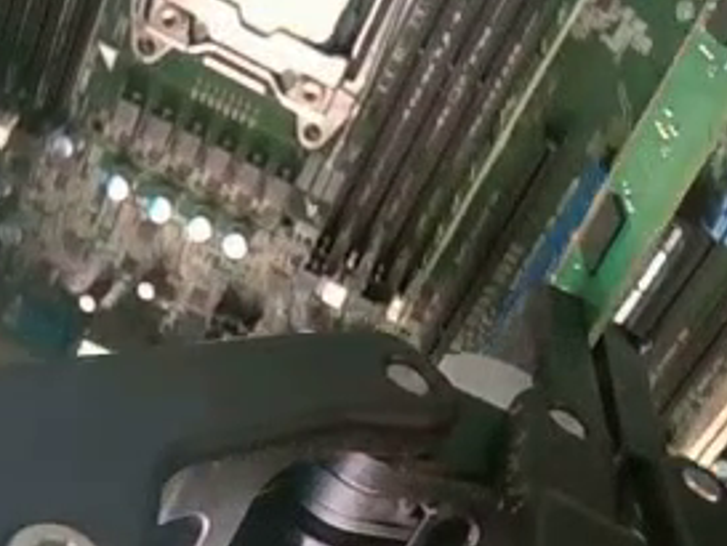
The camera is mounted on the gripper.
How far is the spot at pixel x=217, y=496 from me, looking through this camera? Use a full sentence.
Relative to the camera, the spot at pixel x=217, y=496 sits at a depth of 97 mm.
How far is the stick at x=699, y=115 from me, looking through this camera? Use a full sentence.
Relative to the camera, the stick at x=699, y=115 sits at a depth of 163 mm.
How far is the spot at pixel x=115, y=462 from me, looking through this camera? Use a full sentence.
Relative to the camera, the spot at pixel x=115, y=462 sits at a depth of 87 mm.
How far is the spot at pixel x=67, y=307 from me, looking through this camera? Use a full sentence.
Relative to the camera, the spot at pixel x=67, y=307 sits at a depth of 389 mm.
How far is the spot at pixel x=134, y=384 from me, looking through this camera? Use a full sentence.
Relative to the camera, the spot at pixel x=134, y=384 sits at a depth of 97 mm.
